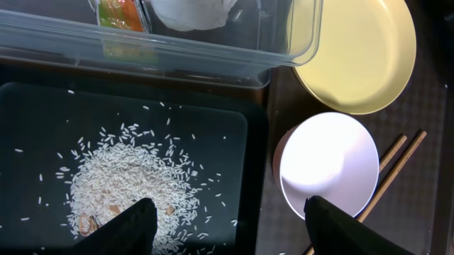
### What does the arm have to do, in the gripper's frame, to bring its fingertips to the yellow plate located at x=355, y=74? Answer in a sentence.
Reaching the yellow plate located at x=355, y=74 means the fingers travel 16.7 centimetres right, 0.3 centimetres up and 23.1 centimetres forward.

### Camera view: the black tray located at x=38, y=105 left or right of the gripper? Answer in a sentence.
Relative to the gripper, the black tray located at x=38, y=105 is on the left.

### In order to align with the white bowl located at x=325, y=159, should the arm translate left or right? Answer in a sentence.
For alignment with the white bowl located at x=325, y=159, the direction of travel is right.

### Looking down the gripper's axis, how far ahead of the tips is the black tray located at x=38, y=105? Answer in a sentence.
Along where the gripper points, the separation between its tips and the black tray located at x=38, y=105 is 13.5 centimetres.

### Would the white bowl located at x=325, y=159 remain out ahead of the end effector after it moves 40 centimetres forward? True or false?
false

